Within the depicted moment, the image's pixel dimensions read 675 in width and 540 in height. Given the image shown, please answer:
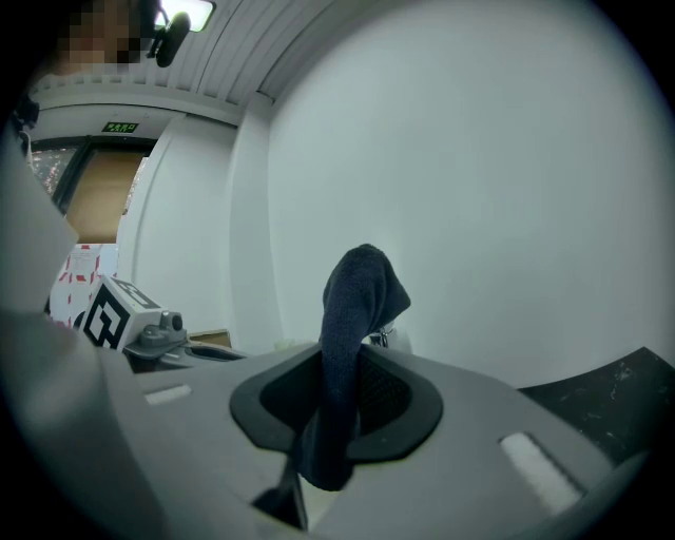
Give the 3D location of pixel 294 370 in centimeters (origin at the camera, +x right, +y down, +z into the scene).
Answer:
(-2.2, 5.2, 7.1)

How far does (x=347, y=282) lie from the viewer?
10.6 cm

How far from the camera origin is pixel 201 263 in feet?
2.341

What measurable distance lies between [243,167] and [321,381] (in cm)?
102.3

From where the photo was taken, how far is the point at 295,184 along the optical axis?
1.969 feet

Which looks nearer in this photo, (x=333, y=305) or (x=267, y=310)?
(x=333, y=305)

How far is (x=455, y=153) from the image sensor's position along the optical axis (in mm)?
228

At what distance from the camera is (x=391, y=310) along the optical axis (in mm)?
121

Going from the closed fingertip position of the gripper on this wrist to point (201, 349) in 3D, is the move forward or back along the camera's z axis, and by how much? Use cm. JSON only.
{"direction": "forward", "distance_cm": 2.7}

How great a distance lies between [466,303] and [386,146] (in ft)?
1.290

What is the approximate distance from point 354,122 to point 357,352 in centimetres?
59.8

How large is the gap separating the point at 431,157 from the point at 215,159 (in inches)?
53.76

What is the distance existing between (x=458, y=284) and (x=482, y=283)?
0.135ft

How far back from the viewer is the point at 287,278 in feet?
2.025

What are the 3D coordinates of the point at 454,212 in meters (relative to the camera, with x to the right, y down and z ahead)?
(0.208, -0.099, 0.242)

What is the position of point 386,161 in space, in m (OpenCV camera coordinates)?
(0.116, -0.255, 0.335)

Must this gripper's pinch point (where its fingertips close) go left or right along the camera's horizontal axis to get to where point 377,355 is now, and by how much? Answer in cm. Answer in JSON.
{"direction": "right", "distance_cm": 3.0}

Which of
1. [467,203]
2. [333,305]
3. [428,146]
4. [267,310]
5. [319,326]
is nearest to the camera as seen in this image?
[333,305]

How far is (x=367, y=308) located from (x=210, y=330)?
923 millimetres

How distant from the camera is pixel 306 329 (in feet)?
1.746

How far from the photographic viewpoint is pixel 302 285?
0.549m

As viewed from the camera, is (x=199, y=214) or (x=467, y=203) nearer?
(x=467, y=203)

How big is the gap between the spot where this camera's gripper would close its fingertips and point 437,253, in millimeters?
258

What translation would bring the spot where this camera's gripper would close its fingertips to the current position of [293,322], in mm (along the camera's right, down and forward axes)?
(-168, 160, 482)

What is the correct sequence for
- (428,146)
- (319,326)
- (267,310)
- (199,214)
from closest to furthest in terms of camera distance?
(428,146) < (319,326) < (267,310) < (199,214)

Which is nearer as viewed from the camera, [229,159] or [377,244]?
[377,244]

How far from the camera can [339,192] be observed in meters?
0.442
